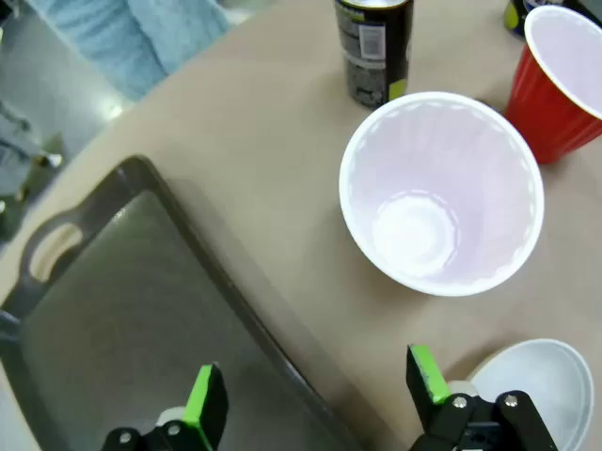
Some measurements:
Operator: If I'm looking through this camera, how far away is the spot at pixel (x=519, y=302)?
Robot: Around 22.4 cm.
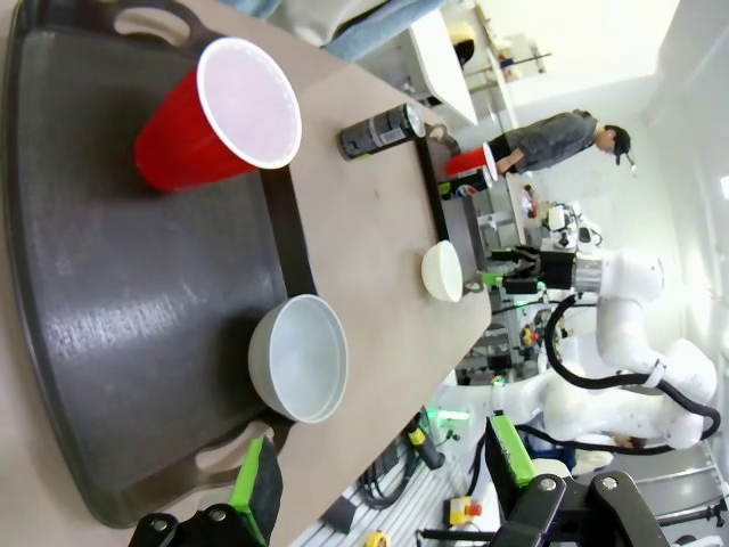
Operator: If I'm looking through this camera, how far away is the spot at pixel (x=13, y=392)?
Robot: Around 18.1 cm.
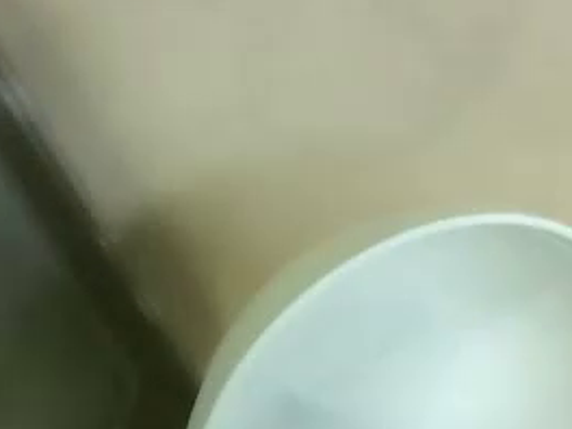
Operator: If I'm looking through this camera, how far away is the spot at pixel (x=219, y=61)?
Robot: Around 25.1 cm.
